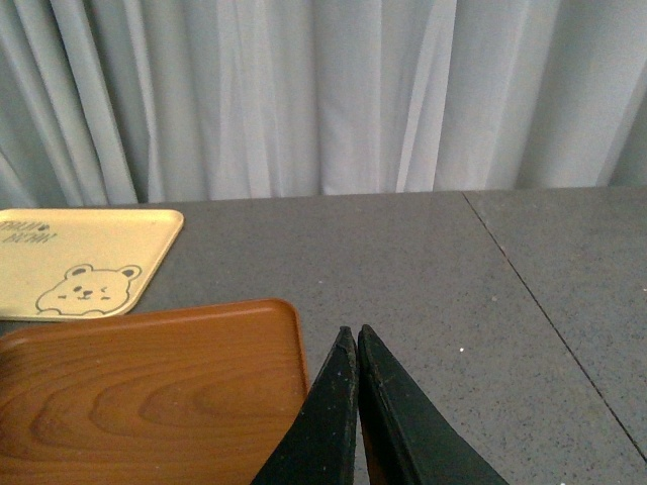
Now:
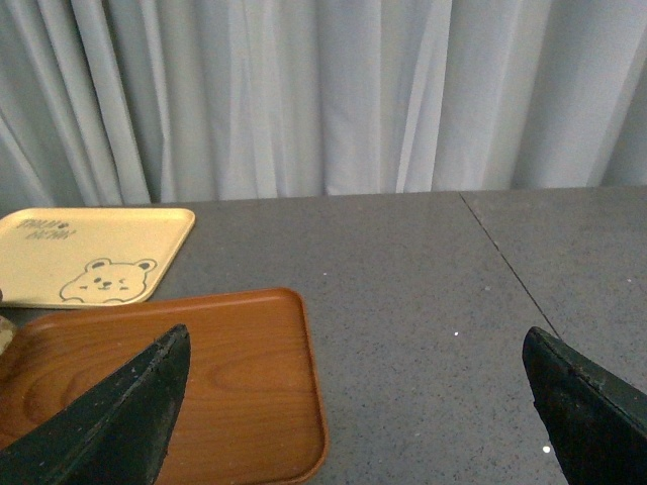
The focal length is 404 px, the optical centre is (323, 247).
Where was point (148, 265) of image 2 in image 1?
[132, 272]
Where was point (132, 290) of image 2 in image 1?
[115, 300]
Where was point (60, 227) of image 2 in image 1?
[40, 230]
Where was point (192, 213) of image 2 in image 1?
[180, 215]
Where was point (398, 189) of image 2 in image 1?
[399, 188]
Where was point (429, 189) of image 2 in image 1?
[430, 188]
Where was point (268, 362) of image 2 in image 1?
[259, 382]
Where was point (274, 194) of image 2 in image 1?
[268, 193]
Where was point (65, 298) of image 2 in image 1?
[41, 309]
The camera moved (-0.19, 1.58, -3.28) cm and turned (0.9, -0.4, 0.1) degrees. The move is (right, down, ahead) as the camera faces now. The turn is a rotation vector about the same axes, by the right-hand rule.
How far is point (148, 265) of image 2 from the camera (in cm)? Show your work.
Match in image 1: (132, 272)
Lens distortion: small
Corrected for the turn = (132, 272) rotated by (-0.9, 0.4, -0.1) degrees = (135, 279)
Shift in y = 279 − 265 = 14 px
Pixels from centre = 279 − 247 = 32 px
Depth = (focal length × move down − pixels from centre × move ahead) ÷ shift = (404 × 1.58 − 32 × (-3.28)) ÷ 14 = (638.32 − (-104.96)) ÷ 14 = 743.28 ÷ 14 = 53.1 cm
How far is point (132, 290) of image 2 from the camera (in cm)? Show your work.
Match in image 1: (115, 300)
Lens distortion: small
Corrected for the turn = (115, 300) rotated by (-0.9, 0.4, -0.1) degrees = (118, 307)
Shift in y = 307 − 290 = 17 px
Pixels from centre = 307 − 247 = 60 px
Depth = (focal length × move down − pixels from centre × move ahead) ÷ shift = (404 × 1.58 − 60 × (-3.28)) ÷ 17 = (638.32 − (-196.8)) ÷ 17 = 835.12 ÷ 17 = 49.1 cm
